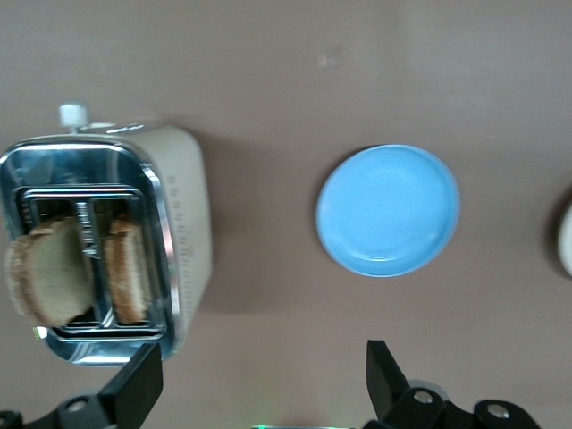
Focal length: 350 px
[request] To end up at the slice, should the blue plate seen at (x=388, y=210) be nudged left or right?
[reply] Left
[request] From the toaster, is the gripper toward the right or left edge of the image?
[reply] Right
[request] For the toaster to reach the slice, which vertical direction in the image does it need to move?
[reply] Down
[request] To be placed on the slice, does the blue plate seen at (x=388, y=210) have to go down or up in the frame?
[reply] Down
